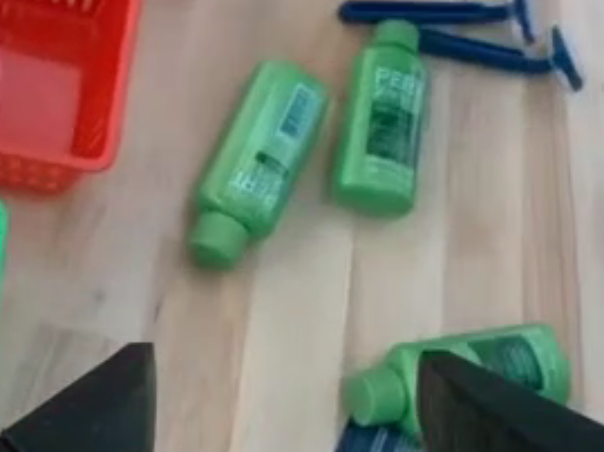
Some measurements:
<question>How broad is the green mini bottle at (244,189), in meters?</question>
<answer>0.035m</answer>
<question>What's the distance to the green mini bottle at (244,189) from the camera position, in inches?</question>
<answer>11.6in</answer>
